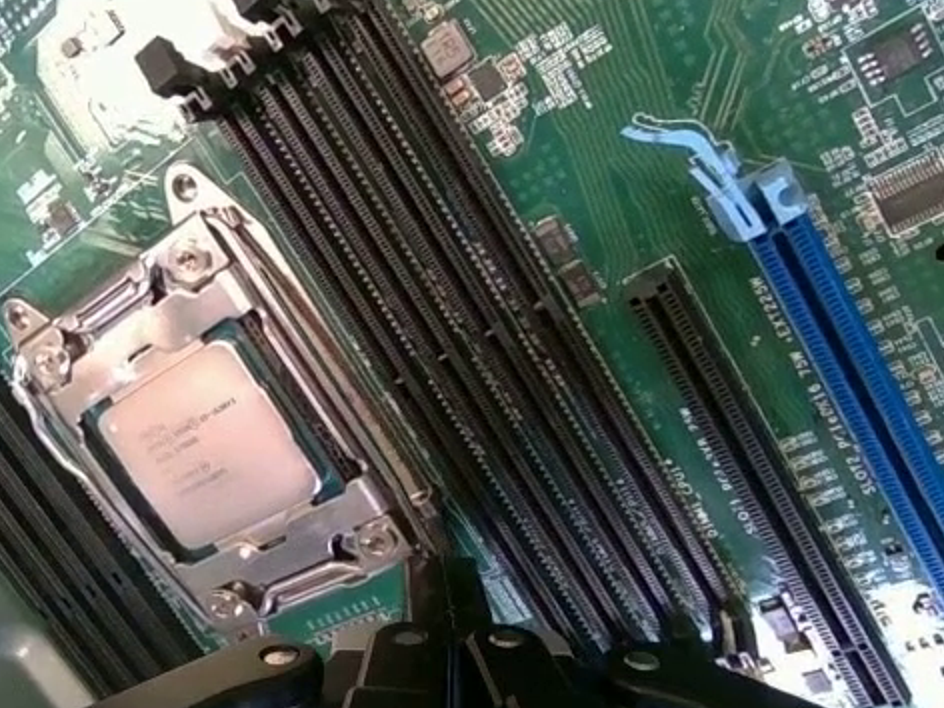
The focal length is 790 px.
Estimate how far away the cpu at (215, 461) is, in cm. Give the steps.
True span ≈ 4.0 cm
Edge pixels: (154, 373), (258, 523)
Apparent span = √((258 - 154)² + (523 - 373)²) = 183 px
Depth = focal length × true span / apparent span = 790 × 4.0 / 183 = 17.3 cm
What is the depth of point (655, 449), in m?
0.148
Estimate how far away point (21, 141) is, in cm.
16.6
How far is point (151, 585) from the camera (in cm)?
20.3
